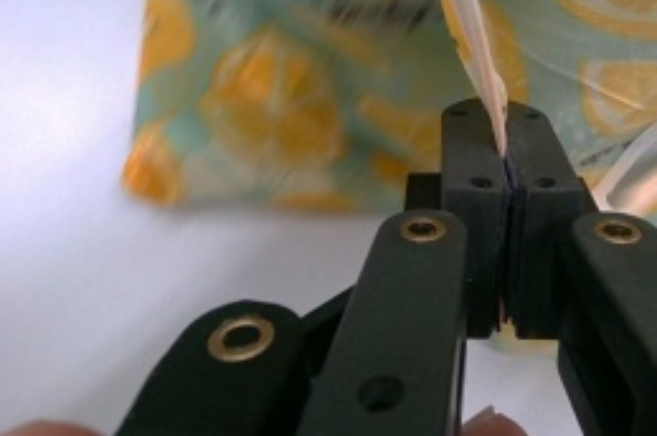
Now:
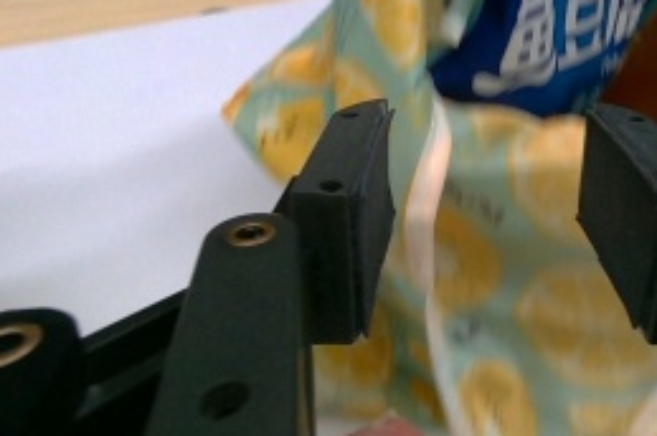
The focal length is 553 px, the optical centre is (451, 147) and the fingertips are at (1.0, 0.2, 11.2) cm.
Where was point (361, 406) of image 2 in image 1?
[300, 195]
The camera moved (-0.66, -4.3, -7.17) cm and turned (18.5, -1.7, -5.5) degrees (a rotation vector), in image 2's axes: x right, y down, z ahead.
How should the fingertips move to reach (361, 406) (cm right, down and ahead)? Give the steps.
Same point in image 1: (300, 195)
Lens distortion: small
Corrected for the turn = (300, 195) rotated by (-18.5, 1.7, 5.5) degrees = (293, 370)
Parallax in x = 293 − 361 = -68 px
Pixels from centre = 293 − 451 = -158 px
Depth = (focal length × move right − pixels from centre × move ahead) / parallax = (553 × (-0.66) − (-158) × (-7.17)) / (-68) = (-364.98 − 1132.86) / (-68) = -1497.84 / (-68) = 22.0 cm
Right of the camera = (x − centre x) × depth / focal length = (361 − 451) × 22.0 / 553 = -3.6 cm
Down from the camera = (y − centre y) × depth / focal length = (406 − 147) × 22.0 / 553 = 10.3 cm
From the fingertips = (right, down, depth) − fingertips = (-3.6, 10.3, 22.0) − (1.0, 0.2, 11.2) = (-4.6, 10.1, 10.8) cm
Between the fingers? no
